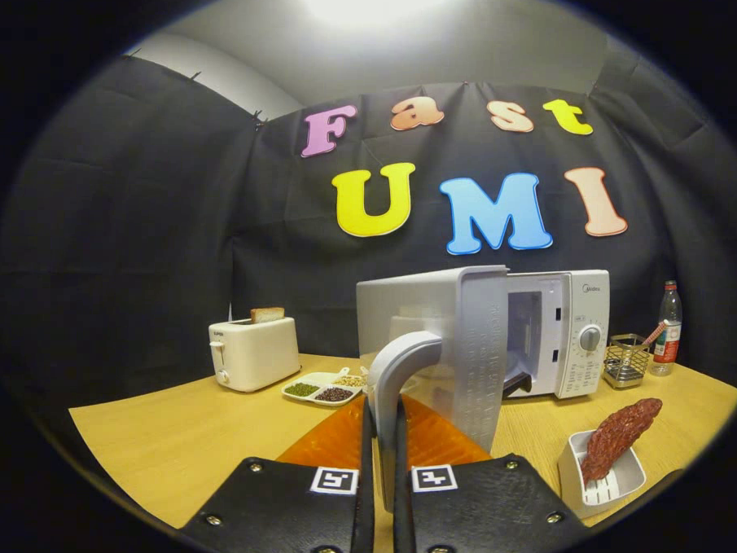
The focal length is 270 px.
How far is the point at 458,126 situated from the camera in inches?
33.38

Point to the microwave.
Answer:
(555,331)

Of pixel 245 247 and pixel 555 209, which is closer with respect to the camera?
pixel 555 209

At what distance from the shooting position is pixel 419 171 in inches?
34.24

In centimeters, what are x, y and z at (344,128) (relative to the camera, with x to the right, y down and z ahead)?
(-11.4, -75.3, 100.6)

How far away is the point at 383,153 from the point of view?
0.929 metres

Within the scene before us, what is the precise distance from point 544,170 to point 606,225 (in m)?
0.301

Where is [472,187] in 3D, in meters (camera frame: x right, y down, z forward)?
(0.338, -0.342, 0.791)

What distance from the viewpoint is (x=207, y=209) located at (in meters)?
0.910

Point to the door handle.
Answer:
[399, 371]

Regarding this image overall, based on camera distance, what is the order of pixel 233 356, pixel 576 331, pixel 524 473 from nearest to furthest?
pixel 524 473
pixel 576 331
pixel 233 356

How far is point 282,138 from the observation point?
3.519 feet

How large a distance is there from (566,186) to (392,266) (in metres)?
0.681

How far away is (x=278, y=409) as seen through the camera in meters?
0.409

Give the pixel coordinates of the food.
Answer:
(619, 436)

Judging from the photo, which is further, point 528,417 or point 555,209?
point 555,209

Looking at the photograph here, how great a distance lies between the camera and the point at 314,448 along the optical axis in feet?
0.259

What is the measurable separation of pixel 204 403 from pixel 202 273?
63.9 cm

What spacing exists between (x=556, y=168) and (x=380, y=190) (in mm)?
648

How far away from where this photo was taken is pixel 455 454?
0.236 ft
